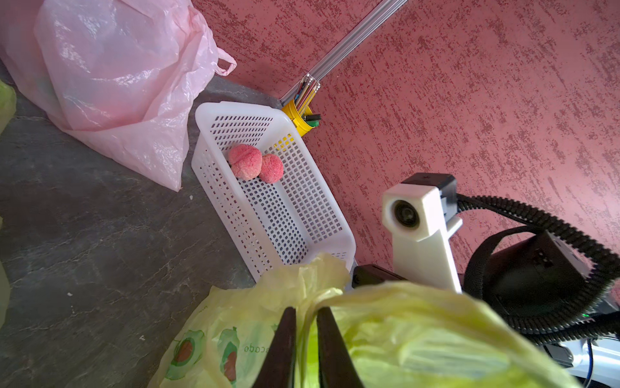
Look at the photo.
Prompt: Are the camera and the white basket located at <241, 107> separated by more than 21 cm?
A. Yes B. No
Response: A.

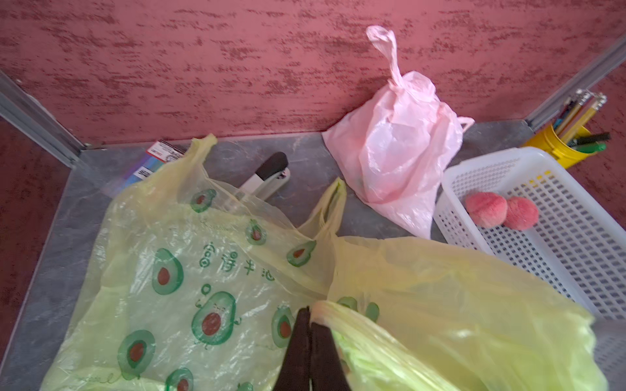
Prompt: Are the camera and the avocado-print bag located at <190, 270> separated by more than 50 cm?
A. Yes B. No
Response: B.

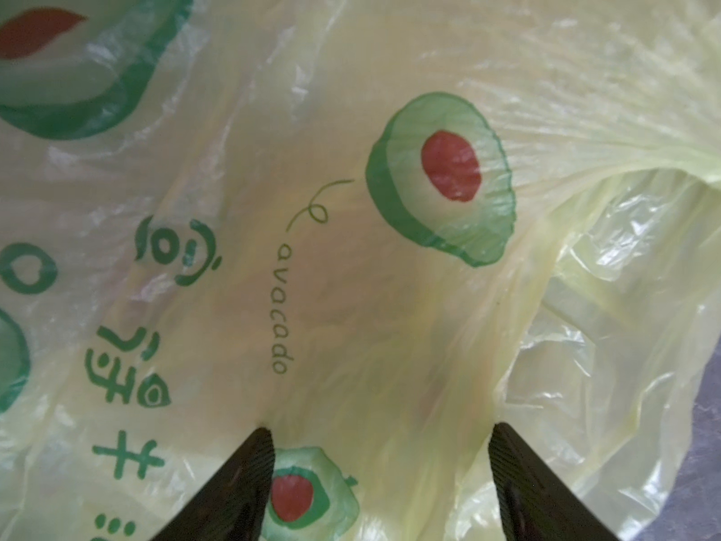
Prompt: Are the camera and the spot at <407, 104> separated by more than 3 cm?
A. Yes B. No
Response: A.

